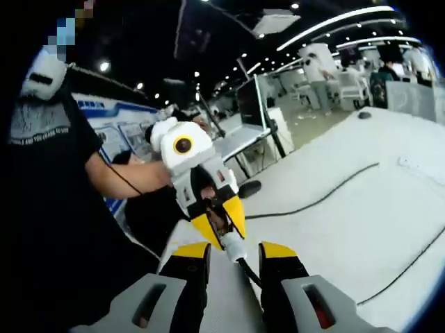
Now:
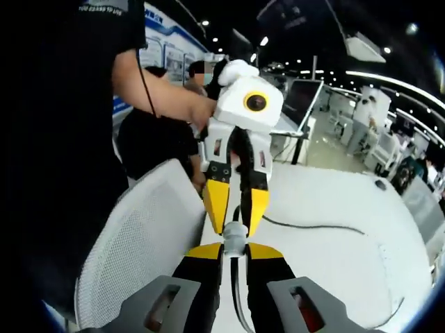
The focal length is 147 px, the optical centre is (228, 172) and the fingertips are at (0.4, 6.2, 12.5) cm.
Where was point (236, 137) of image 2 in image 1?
[196, 176]
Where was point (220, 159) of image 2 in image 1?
[192, 200]
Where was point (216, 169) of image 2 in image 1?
[192, 210]
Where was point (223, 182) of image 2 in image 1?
[201, 214]
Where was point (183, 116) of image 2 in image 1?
[158, 184]
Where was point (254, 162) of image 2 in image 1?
[215, 183]
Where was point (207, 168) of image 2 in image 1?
[189, 214]
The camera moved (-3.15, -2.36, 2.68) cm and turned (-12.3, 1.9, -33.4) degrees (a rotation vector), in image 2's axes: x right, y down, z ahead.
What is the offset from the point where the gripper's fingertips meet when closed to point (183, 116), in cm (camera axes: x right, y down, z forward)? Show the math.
Same point in image 1: (158, 184)
Lens distortion: too large to triangulate
Estimated depth ≈ 25.0 cm
Right of the camera ≈ -8.4 cm
Down from the camera ≈ -10.5 cm
From the fingertips = (right, down, depth) - fingertips = (-8.4, -10.5, 25.0) - (0.4, 6.2, 12.5) = (-8.8, -16.7, 12.5) cm
Between the fingers? no
